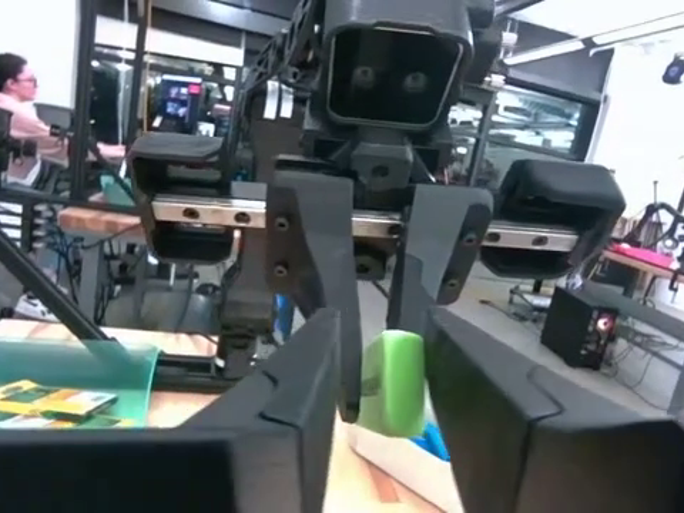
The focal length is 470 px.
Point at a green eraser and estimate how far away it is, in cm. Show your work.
Location: (391, 418)
Opposite edges: (391, 331), (391, 435)
Size in pixels = 435 − 331 = 104 px
True size ≈ 2.3 cm
Depth = focal length × true size / size in pixels = 470 × 2.3 / 104 = 10.4 cm
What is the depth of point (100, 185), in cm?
175.5
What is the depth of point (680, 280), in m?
2.847
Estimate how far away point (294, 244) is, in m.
0.167
